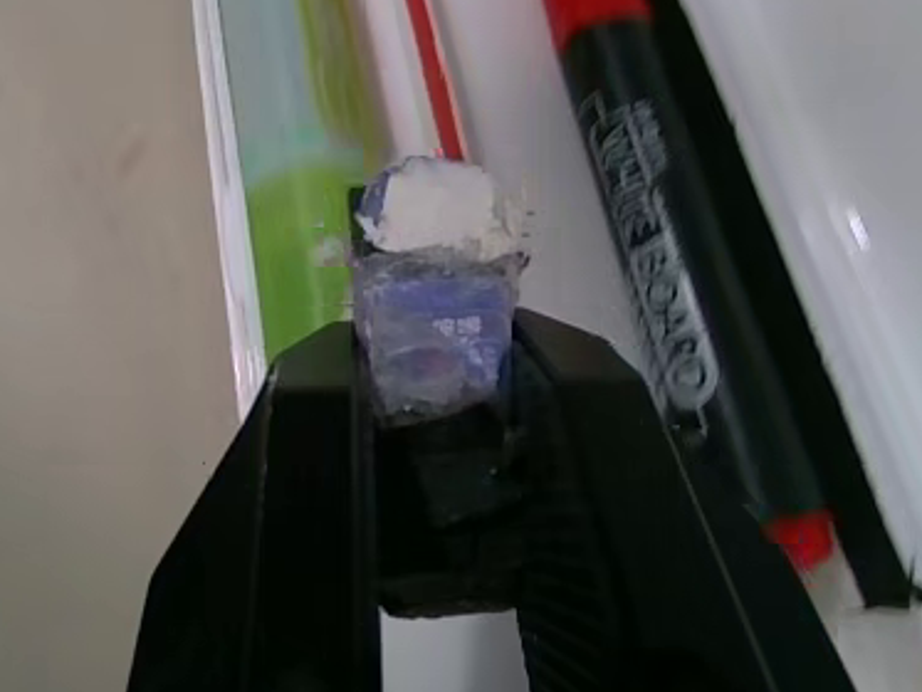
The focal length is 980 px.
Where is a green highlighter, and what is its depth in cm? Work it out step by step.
Pixel: (305, 112)
Edge pixels: (228, 85), (363, 66)
Apparent span = √((363 − 228)² + (85 − 66)²) = 136 px
Physical span ≈ 2.5 cm
Depth = focal length × physical span ÷ apparent span = 980 × 2.5 ÷ 136 = 18.0 cm
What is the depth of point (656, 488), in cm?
6.7
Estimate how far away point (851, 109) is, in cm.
17.1
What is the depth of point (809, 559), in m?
0.139
